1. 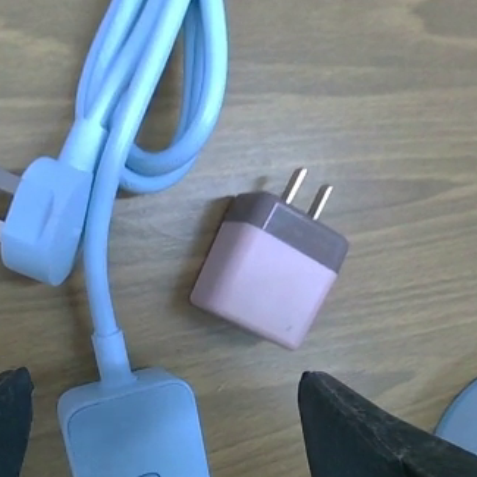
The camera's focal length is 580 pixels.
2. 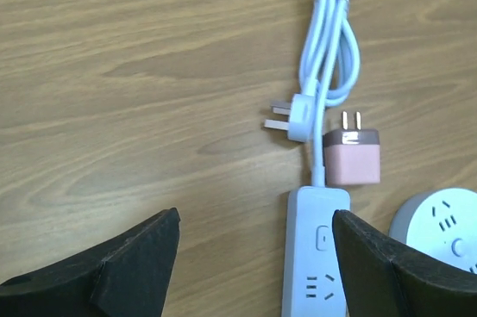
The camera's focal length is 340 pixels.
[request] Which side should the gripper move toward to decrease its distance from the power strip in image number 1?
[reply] Left
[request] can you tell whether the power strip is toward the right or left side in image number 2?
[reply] Right
